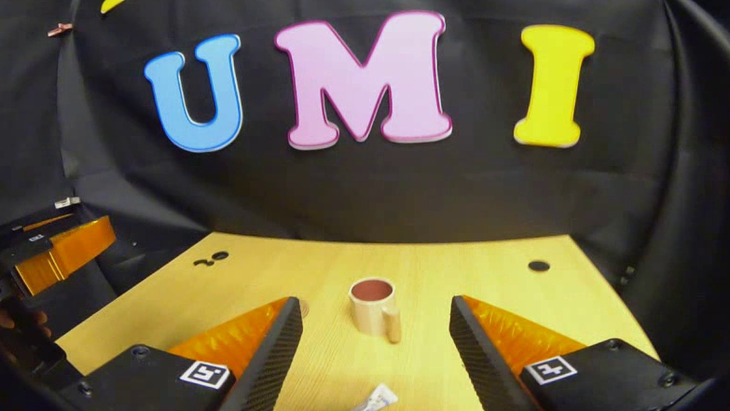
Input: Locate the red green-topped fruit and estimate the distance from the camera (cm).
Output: no red green-topped fruit visible
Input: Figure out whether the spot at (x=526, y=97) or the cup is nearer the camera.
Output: cup
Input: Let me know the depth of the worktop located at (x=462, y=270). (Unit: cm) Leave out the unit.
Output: 63.1
